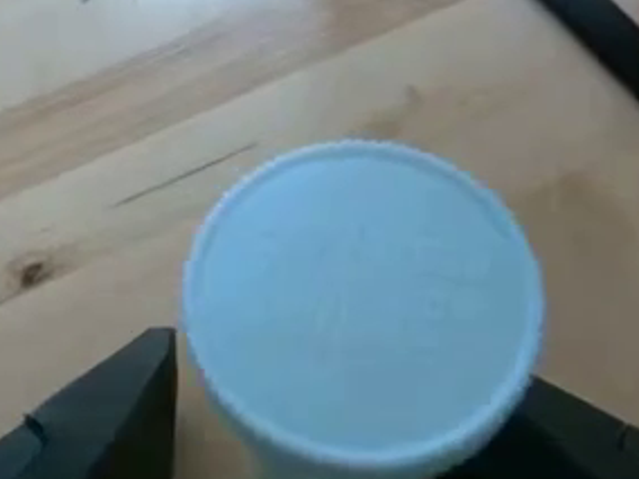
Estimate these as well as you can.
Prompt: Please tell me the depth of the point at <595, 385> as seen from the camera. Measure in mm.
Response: 114 millimeters from the camera.

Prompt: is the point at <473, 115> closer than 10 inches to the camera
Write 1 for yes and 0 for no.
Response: 1

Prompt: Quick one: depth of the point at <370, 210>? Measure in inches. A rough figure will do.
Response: It's about 3 inches away.

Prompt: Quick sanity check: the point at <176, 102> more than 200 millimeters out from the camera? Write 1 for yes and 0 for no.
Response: 0

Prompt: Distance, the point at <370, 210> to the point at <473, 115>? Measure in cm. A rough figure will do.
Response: Roughly 7 centimeters in a straight line.

